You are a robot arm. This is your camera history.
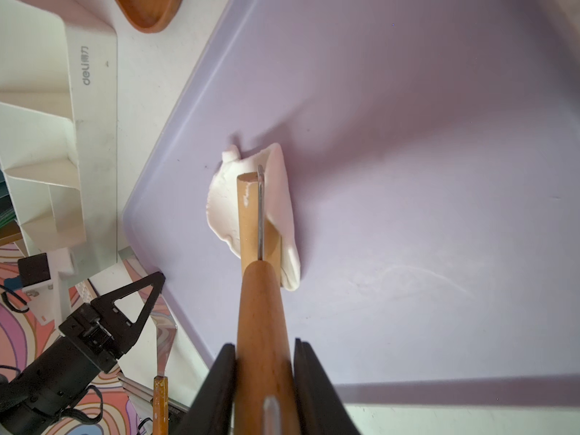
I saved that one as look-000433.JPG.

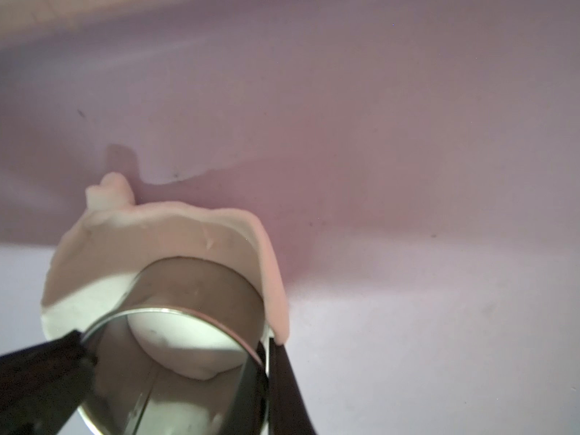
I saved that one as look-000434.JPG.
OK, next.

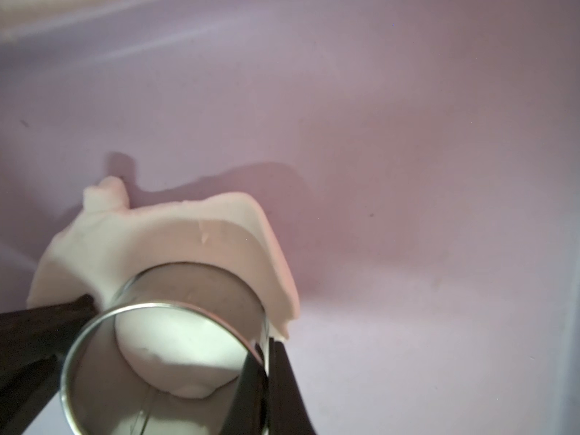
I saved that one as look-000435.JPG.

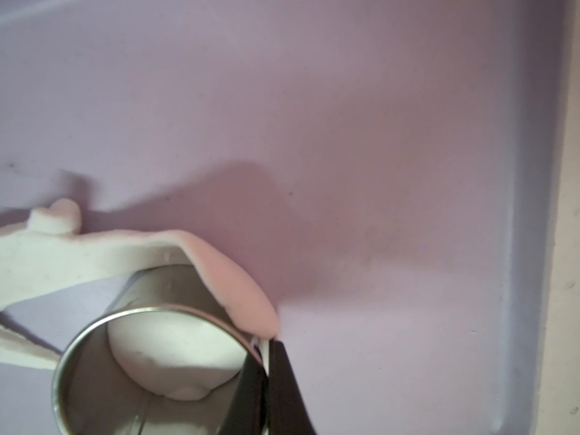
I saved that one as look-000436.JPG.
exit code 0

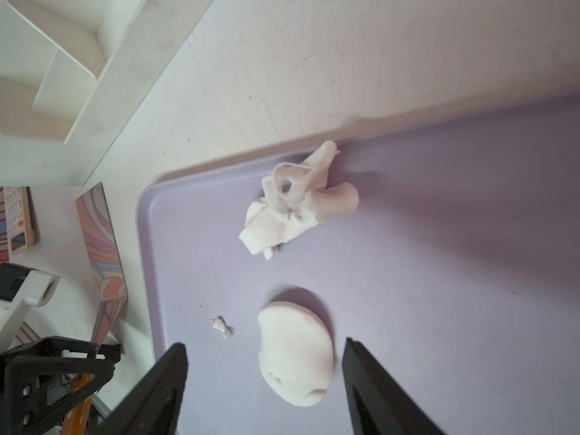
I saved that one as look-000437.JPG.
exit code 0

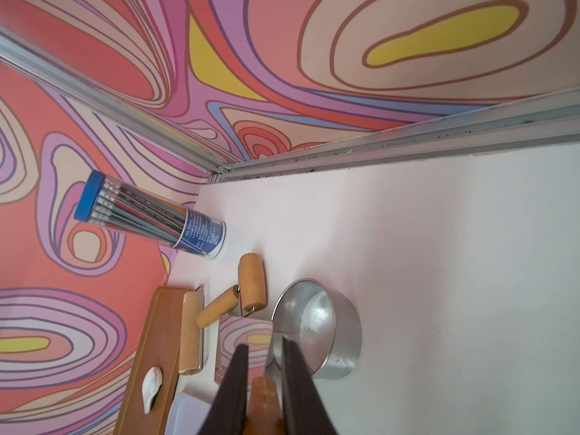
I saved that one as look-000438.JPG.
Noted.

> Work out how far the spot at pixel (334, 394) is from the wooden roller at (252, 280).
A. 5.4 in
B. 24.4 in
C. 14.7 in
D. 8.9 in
A
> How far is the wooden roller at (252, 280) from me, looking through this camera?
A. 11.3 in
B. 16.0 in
A
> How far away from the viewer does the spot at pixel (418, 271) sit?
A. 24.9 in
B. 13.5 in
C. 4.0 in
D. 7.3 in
D
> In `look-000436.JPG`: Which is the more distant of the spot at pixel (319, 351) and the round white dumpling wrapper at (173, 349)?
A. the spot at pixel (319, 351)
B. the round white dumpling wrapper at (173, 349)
A
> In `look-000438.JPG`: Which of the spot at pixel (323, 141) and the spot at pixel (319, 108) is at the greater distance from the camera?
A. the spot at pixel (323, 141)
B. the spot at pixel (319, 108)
A
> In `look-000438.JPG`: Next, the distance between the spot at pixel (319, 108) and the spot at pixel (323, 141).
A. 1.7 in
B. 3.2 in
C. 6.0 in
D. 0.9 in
B
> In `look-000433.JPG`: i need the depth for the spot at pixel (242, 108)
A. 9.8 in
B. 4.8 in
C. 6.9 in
C
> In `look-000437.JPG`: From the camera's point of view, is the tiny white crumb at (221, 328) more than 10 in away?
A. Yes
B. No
B
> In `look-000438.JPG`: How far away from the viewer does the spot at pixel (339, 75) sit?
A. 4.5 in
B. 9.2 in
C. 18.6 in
B
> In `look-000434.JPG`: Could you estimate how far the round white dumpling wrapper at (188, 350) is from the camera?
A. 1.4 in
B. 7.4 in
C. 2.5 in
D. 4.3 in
D
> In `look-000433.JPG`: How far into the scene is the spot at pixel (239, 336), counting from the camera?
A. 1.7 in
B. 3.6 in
B
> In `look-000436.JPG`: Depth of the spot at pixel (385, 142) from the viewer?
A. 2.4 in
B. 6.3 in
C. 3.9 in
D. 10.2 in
C
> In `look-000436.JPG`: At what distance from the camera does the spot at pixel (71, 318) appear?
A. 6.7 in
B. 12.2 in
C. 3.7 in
C
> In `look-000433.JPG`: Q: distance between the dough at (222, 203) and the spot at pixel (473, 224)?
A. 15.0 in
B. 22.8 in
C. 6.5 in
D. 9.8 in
C
